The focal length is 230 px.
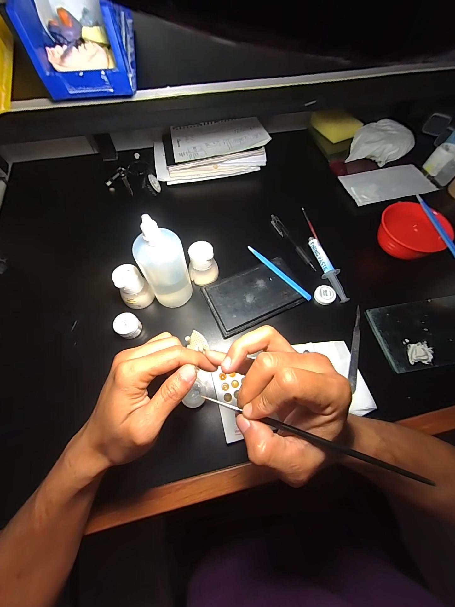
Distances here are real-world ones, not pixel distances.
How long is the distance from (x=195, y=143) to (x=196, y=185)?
8.6 centimetres

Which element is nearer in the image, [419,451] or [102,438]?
[102,438]

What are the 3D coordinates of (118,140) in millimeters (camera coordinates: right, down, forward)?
(-256, -383, 533)

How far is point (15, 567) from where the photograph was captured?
0.183 metres

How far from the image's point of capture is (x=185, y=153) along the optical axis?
0.487 meters

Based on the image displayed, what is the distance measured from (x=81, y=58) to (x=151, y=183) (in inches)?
7.68

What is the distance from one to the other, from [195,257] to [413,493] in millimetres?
356

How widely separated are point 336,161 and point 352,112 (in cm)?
15.2

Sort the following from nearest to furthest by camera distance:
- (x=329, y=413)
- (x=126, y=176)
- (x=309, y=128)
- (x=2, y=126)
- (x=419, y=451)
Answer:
(x=329, y=413) < (x=419, y=451) < (x=2, y=126) < (x=126, y=176) < (x=309, y=128)

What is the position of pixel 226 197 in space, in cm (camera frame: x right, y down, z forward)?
(-0.3, -25.2, 53.9)

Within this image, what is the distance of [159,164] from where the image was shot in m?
0.507

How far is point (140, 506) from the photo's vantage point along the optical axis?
252mm

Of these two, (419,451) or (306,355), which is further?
(419,451)

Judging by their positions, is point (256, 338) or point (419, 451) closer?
point (256, 338)

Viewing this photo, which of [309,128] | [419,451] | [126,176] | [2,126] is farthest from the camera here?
[309,128]

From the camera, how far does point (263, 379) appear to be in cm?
17.1

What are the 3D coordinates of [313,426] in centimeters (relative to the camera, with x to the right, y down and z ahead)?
(6.3, 9.1, 16.7)

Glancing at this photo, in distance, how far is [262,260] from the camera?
0.392 metres

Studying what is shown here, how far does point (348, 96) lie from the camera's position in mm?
524

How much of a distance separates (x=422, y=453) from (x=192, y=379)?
235 mm

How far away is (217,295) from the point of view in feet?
1.194

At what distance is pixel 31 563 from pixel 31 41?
50.4cm

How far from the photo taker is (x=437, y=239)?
0.371 meters
